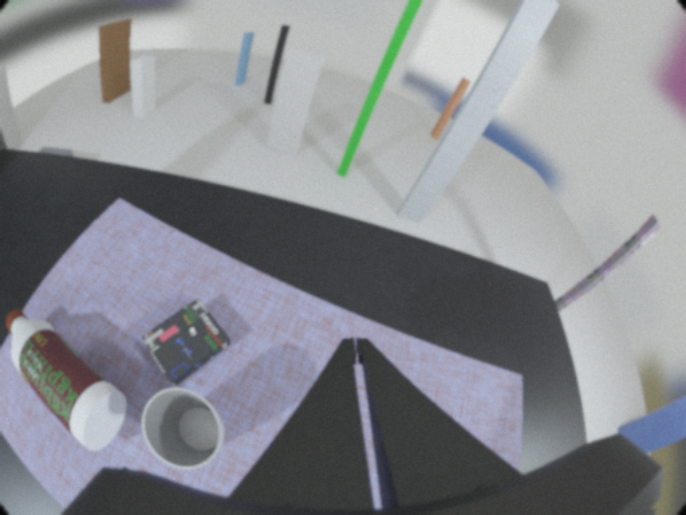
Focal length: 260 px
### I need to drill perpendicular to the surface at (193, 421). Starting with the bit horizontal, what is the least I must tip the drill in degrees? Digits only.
90

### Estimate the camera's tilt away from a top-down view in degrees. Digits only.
42

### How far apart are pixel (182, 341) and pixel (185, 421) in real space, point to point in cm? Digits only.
7.7

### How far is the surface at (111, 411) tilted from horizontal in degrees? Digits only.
90

